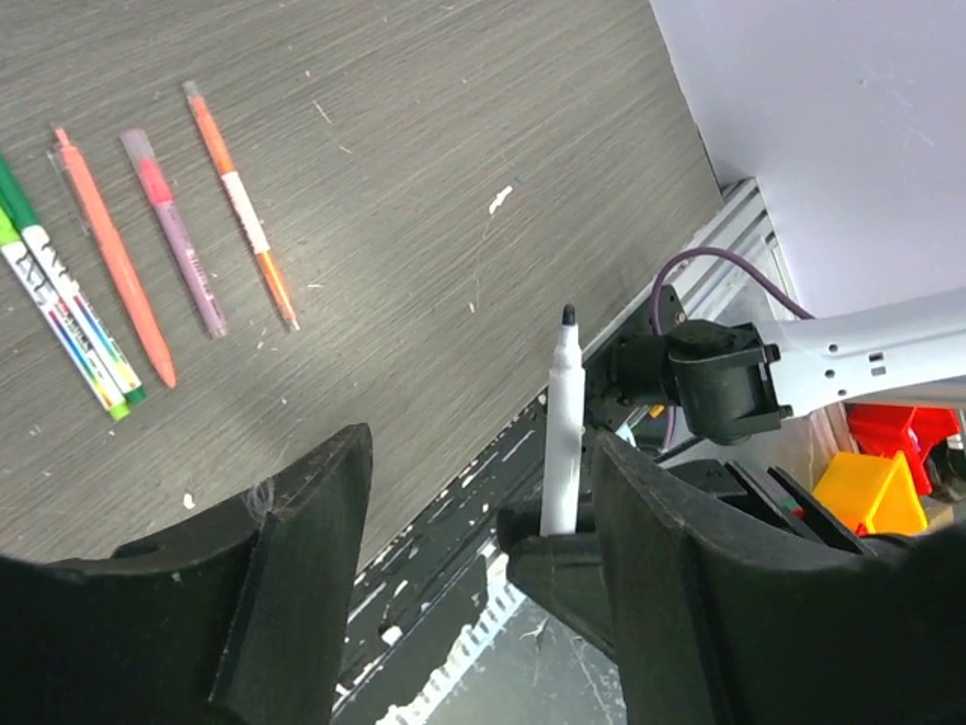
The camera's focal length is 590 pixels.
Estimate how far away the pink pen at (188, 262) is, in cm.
31.5
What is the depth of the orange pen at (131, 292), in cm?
29.8
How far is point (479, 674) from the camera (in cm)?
46.5
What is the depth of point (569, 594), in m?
0.16
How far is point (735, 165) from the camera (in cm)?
68.4
